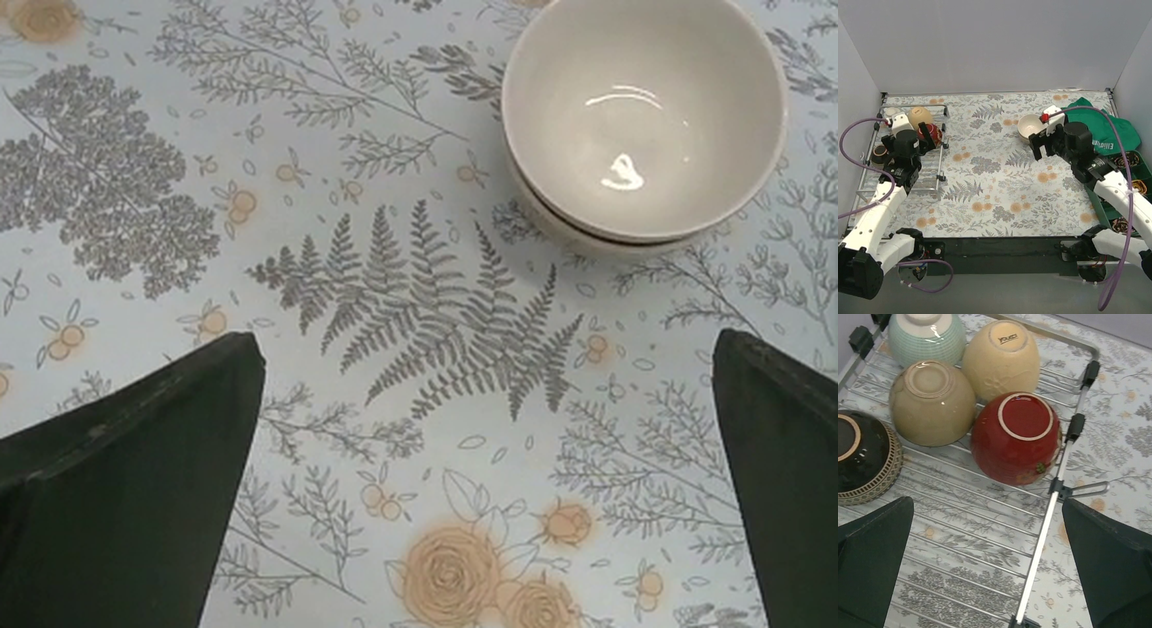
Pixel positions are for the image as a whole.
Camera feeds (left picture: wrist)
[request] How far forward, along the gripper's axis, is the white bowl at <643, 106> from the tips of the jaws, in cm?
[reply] Around 21.3 cm
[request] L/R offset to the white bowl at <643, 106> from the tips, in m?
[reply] Right 0.071 m
